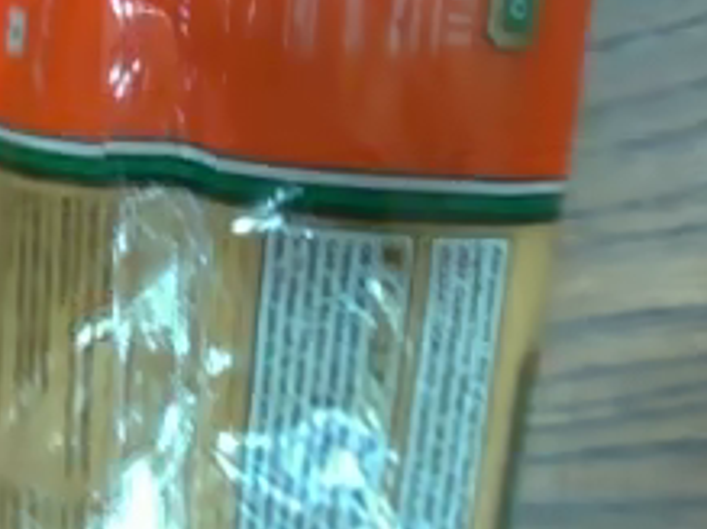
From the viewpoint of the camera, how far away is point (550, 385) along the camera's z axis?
0.17m

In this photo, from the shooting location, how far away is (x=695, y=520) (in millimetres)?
171

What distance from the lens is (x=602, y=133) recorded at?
0.527ft

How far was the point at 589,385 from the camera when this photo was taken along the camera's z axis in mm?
168

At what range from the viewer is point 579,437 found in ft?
0.56

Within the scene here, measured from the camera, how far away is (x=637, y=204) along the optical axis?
0.533 ft
